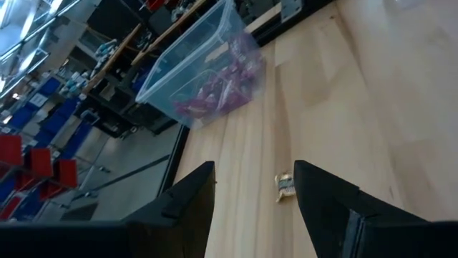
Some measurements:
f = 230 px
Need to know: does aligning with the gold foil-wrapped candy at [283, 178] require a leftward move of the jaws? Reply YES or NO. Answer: NO.
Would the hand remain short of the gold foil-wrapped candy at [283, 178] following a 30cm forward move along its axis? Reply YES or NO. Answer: NO.
